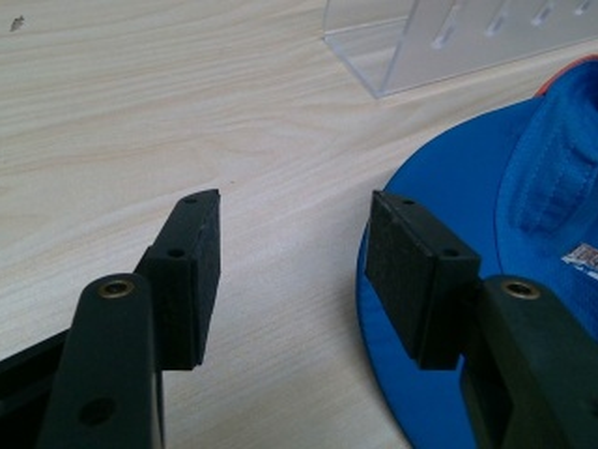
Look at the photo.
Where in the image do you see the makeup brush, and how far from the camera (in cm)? Not in the image.
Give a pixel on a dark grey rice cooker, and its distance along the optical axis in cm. Not in the image.
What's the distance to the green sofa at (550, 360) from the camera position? No green sofa visible.
